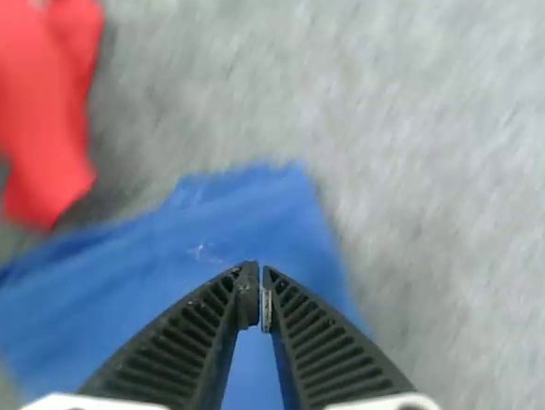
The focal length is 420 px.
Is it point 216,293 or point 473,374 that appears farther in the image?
point 473,374

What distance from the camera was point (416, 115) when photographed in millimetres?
229

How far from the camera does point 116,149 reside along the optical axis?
19.7 cm

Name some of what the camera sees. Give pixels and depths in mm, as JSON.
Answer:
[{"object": "folded blue shirt", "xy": [123, 300], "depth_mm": 197}]

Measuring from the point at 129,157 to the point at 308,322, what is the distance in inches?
5.14

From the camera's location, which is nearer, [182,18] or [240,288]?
[240,288]

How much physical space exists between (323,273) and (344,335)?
0.386 ft

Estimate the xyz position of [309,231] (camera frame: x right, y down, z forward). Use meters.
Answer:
(0.019, 0.014, 0.212)

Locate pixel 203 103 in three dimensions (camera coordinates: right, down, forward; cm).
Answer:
(-3.4, -4.9, 20.5)

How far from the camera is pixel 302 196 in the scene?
0.21m

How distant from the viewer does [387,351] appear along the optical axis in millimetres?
226

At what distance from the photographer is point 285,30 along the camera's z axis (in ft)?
0.70

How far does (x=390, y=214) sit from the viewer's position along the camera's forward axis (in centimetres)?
22.6

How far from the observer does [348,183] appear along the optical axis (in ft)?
0.72

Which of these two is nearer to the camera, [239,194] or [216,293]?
[216,293]

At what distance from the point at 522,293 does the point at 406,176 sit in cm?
10.2

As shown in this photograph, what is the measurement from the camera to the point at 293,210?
211mm
